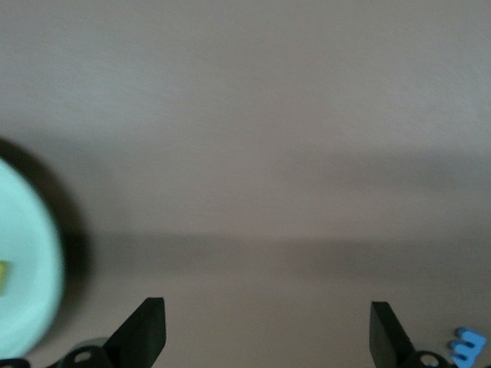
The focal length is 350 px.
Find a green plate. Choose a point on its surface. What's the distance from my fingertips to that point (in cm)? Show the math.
Where the fingertips would meet: pixel (268, 317), depth ≈ 16.4 cm
Green plate: pixel (22, 273), depth ≈ 28.0 cm
Ahead = object depth - fingertip depth = 28.0 - 16.4 = 11.6 cm
Right of the fingertips ≈ -20.6 cm
Down from the fingertips ≈ 0.8 cm
Distance = sqrt(ahead^2 + right^2 + down^2) = sqrt(11.6^2 + (-20.6)^2 + 0.8^2) = 23.7 cm
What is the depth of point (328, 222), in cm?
29.5
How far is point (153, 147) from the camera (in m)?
0.275
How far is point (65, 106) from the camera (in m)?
0.265
